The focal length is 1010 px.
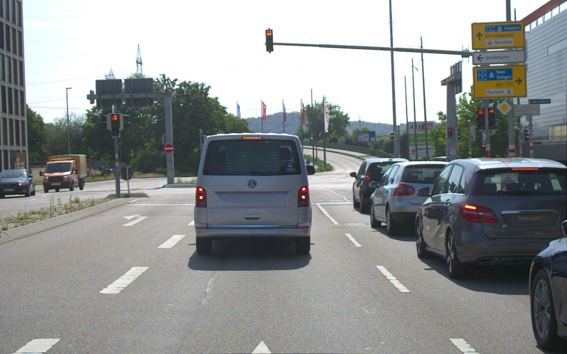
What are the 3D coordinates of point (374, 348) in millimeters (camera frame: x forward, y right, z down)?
(8182, 751, 1406)

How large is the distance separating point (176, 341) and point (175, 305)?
89.1 inches

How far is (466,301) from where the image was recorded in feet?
36.2

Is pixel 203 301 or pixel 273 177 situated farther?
pixel 273 177

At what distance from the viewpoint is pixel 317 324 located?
31.4 ft

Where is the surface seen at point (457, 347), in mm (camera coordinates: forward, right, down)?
(8217, 1429, 1408)

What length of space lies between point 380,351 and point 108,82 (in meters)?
57.8

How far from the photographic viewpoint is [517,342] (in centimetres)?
846

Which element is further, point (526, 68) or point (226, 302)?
point (526, 68)

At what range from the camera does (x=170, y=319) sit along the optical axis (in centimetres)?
977

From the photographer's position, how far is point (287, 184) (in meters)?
15.7

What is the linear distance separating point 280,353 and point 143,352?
1086 mm

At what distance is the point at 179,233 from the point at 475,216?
31.7 feet

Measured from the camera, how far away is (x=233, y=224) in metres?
15.7

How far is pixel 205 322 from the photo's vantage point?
9.59m

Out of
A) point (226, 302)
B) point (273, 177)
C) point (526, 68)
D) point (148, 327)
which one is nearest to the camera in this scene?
point (148, 327)

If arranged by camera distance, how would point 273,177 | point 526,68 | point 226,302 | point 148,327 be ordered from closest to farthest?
point 148,327 → point 226,302 → point 273,177 → point 526,68

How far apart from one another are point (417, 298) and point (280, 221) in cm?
468

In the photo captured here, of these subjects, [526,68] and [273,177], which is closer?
[273,177]

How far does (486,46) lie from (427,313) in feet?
94.6

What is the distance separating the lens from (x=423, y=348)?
26.9 feet

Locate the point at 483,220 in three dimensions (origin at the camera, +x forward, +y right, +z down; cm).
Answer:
(1256, 251, 58)

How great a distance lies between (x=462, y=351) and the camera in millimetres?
8011
